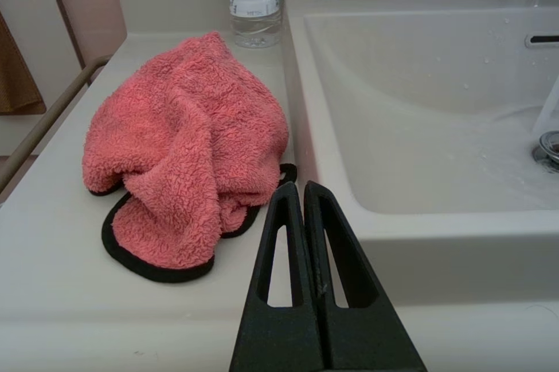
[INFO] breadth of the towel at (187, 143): 5.6 in.
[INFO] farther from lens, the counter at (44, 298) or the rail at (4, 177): The rail.
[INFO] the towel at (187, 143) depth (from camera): 8.3 in.
